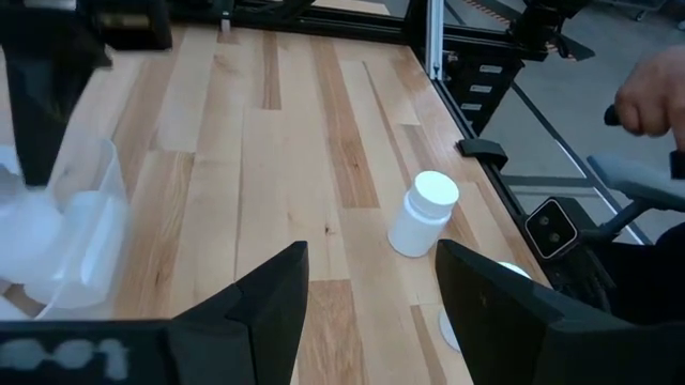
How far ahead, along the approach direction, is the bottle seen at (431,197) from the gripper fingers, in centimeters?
14.6 cm
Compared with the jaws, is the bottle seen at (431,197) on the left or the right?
Right
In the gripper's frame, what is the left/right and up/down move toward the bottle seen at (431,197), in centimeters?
5.4 cm to the right, then 3.4 cm down
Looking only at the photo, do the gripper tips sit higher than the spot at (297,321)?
Yes
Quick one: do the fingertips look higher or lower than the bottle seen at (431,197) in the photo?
Lower
